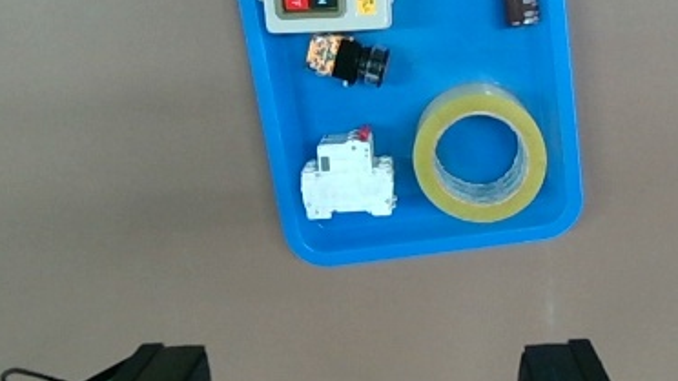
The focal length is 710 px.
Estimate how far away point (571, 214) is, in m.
0.623
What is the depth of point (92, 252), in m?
0.664
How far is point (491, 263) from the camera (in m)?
0.663
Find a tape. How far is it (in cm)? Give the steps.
Position in the image: (471, 201)
Edge pixels: (480, 84), (480, 221)
Apparent span = 221 - 84 = 137 px
True span ≈ 11.7 cm
Depth = focal length · true span / apparent span = 710 · 11.7 / 137 = 60.6 cm
